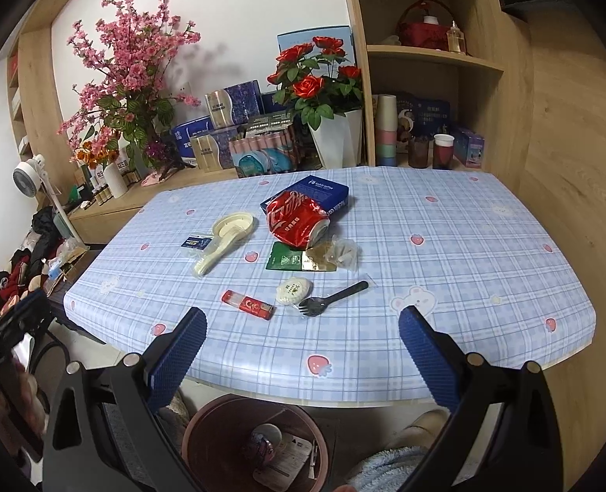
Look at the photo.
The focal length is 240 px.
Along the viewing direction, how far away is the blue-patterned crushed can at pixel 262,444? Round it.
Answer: 42 cm
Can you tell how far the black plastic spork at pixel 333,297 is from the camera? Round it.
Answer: 33 cm
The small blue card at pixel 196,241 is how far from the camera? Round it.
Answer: 45 cm
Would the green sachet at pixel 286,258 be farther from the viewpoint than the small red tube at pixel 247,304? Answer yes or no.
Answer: yes
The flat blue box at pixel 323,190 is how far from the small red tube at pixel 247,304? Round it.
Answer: 28 cm
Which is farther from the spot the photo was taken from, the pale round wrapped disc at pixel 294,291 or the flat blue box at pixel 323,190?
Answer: the flat blue box
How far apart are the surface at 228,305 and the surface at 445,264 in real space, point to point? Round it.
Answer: 35 cm
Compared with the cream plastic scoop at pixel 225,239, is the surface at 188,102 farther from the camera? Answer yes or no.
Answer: yes
